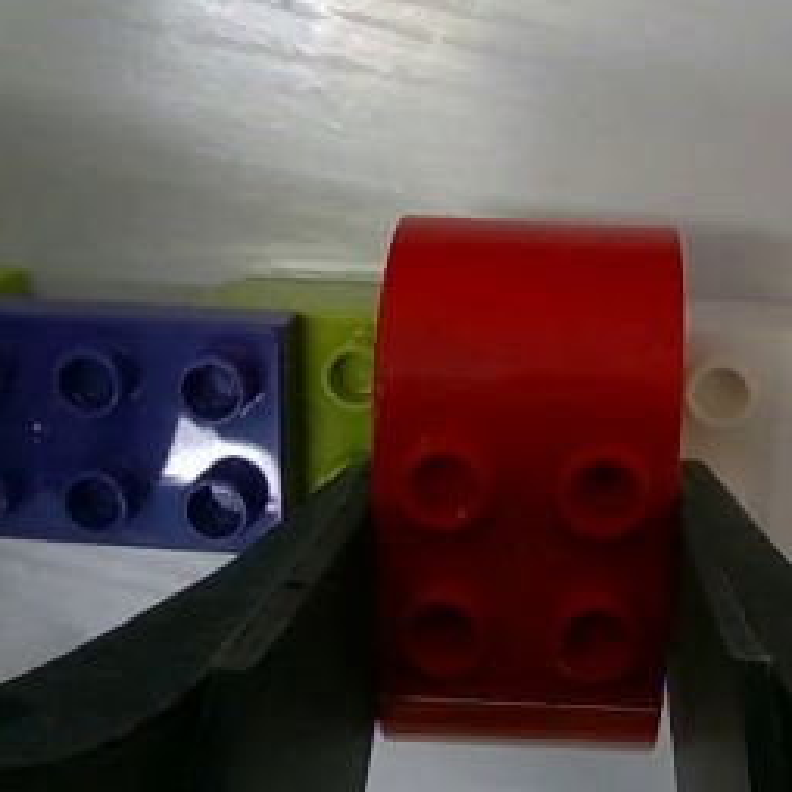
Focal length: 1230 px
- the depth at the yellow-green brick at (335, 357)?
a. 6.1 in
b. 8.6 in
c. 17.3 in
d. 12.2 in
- a
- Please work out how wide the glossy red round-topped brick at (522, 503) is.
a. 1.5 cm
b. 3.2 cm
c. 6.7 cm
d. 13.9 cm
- b
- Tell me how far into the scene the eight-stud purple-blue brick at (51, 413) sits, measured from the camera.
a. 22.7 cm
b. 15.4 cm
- b
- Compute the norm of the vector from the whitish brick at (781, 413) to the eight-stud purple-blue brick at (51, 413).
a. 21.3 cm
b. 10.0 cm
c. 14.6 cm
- b
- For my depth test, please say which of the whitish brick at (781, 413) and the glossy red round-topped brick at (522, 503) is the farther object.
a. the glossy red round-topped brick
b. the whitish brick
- b
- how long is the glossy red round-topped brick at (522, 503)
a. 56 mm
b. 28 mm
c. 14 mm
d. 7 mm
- a
